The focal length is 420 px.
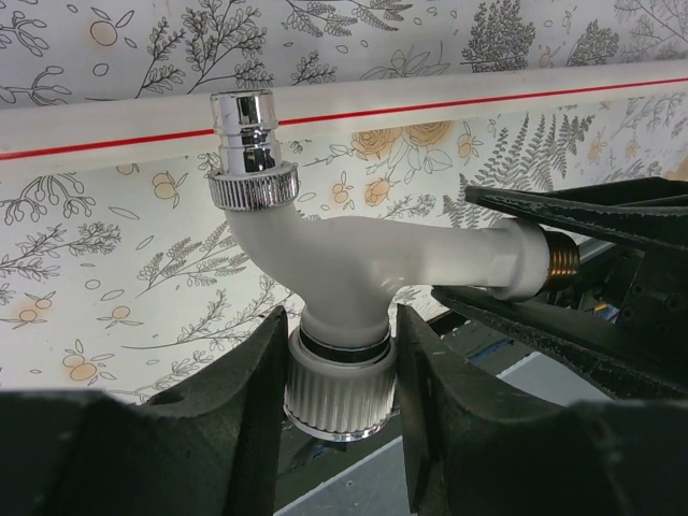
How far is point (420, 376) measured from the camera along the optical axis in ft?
0.288

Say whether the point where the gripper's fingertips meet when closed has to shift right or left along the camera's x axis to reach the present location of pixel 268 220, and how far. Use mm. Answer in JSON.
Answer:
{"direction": "left", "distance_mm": 19}

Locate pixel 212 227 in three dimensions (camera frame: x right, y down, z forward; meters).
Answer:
(-0.075, -0.017, 0.227)

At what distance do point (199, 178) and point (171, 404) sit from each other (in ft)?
0.617

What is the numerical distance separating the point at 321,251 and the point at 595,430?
0.086m

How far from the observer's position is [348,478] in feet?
1.424

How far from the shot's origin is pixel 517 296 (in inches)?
5.10

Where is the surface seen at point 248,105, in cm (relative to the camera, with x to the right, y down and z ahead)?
(-2.4, -3.7, 10.1)

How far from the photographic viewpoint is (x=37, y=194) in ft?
0.589

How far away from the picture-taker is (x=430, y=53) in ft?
0.784

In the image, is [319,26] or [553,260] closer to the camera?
[553,260]

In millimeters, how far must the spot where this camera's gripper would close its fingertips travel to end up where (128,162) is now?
111

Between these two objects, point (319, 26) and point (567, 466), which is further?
point (319, 26)

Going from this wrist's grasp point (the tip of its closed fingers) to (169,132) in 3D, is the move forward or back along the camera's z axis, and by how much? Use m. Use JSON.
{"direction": "forward", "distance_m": 0.020}

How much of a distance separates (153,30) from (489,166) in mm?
232

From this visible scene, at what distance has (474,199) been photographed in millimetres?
128

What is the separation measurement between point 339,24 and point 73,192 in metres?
0.148

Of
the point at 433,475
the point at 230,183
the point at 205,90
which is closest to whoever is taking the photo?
the point at 433,475

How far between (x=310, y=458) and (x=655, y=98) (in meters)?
0.444

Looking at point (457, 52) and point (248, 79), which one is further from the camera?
point (457, 52)

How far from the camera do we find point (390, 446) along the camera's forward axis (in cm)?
44.2

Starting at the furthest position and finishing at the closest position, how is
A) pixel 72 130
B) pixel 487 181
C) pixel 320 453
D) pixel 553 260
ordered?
pixel 320 453 > pixel 487 181 > pixel 72 130 > pixel 553 260

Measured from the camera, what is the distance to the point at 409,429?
103 mm

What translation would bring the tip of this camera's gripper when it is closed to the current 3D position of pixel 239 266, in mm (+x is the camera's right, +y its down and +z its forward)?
(-63, -16, 98)

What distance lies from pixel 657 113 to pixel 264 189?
43.0cm

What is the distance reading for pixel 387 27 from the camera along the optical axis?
0.219 metres

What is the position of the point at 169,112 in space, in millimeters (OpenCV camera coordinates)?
(-74, -60, 171)
